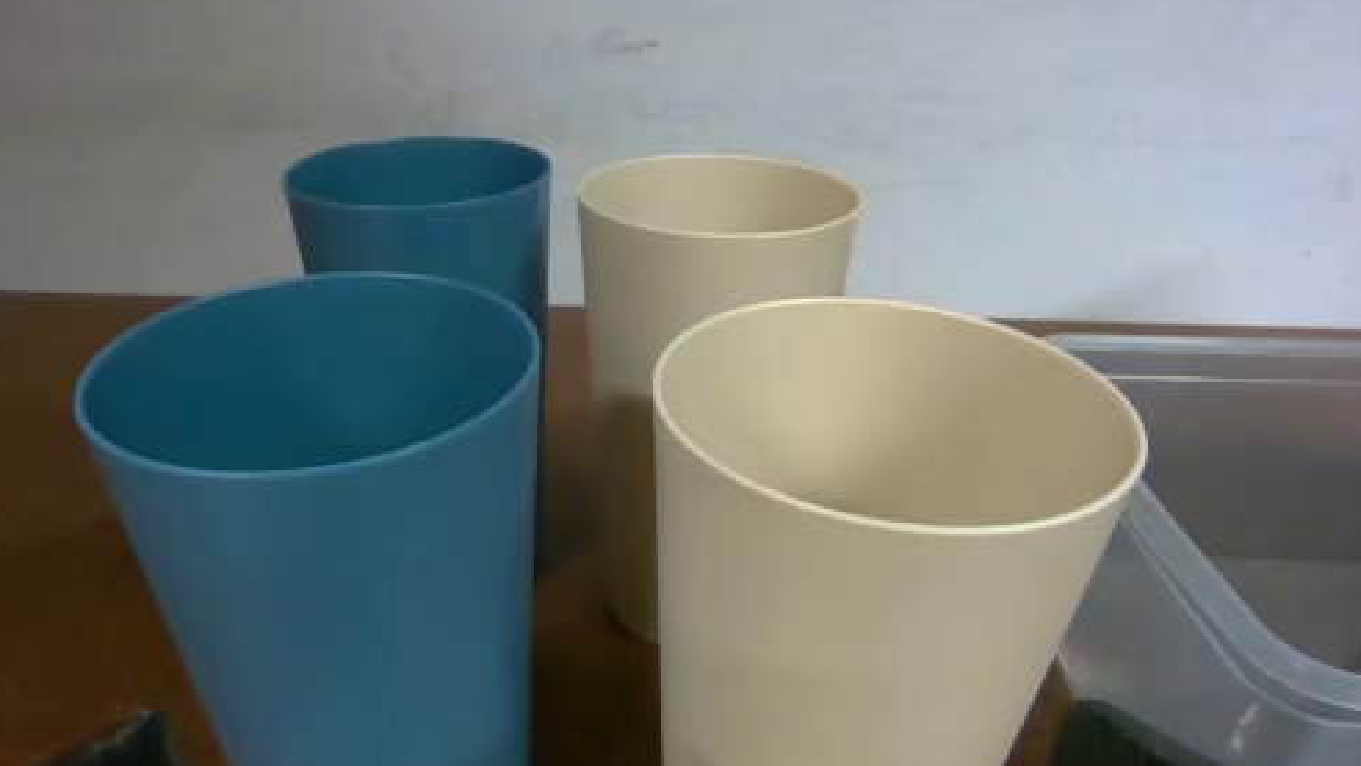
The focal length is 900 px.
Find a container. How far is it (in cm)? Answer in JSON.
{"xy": [1254, 637], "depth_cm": 21.8}
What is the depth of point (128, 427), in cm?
18.0
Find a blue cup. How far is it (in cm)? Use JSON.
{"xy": [308, 407], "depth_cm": 22.9}
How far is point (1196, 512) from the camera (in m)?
0.372
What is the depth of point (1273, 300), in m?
0.608
